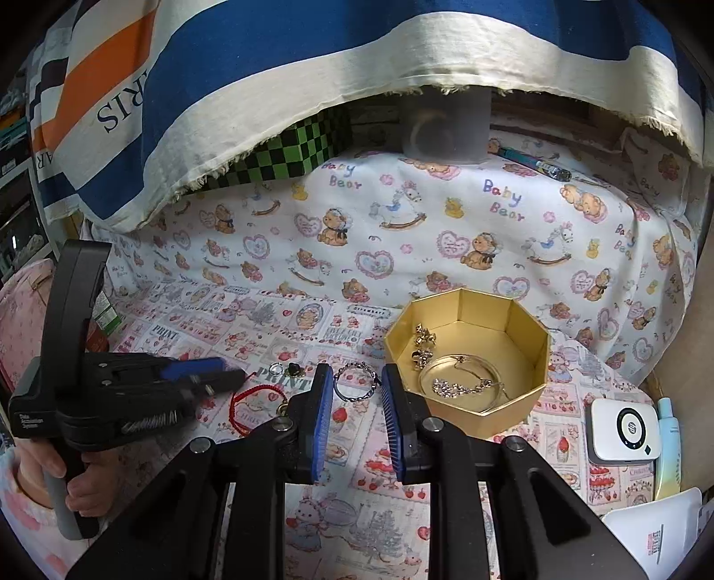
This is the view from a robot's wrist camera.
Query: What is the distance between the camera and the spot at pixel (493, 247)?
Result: 20.5 cm.
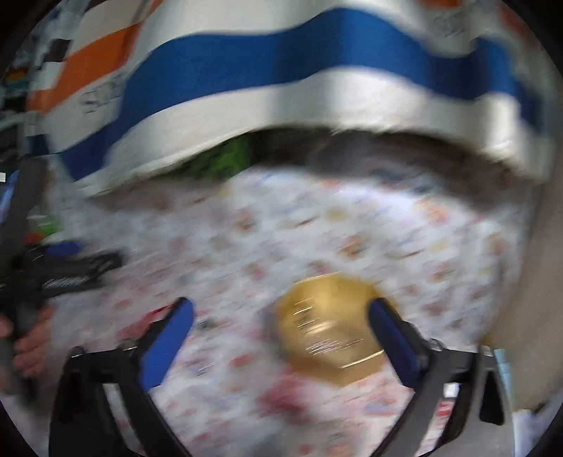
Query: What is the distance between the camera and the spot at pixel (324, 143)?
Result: 21.0 cm.
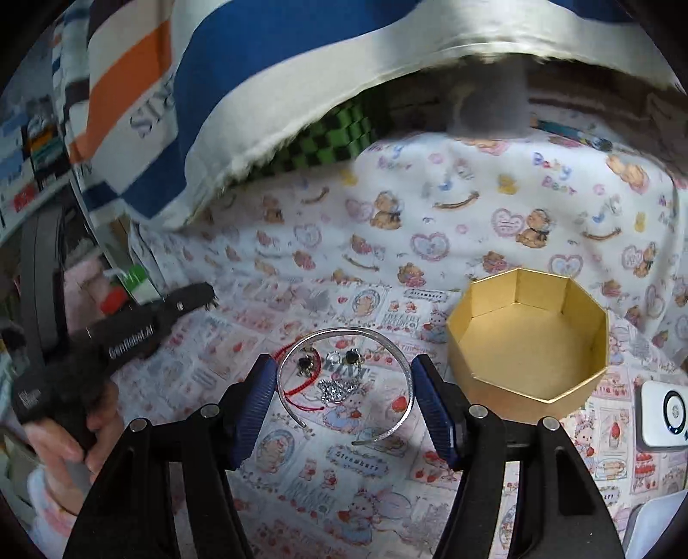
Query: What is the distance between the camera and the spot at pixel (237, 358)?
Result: 24.5 cm.
